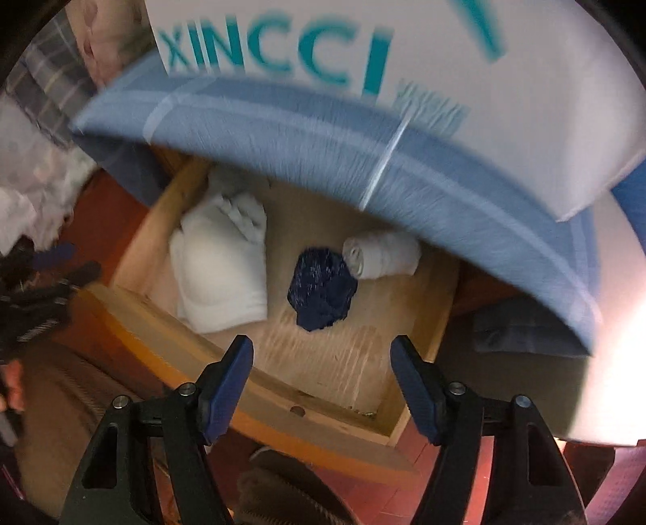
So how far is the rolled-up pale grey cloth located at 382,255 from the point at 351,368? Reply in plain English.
Estimated: 5.4 inches.
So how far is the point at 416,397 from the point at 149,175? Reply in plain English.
Estimated: 14.9 inches.
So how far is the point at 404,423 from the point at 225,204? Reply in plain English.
Estimated: 12.4 inches.
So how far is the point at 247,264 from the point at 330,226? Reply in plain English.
Estimated: 5.1 inches.
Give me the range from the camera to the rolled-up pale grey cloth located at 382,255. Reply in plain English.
About 10.7 inches from the camera.
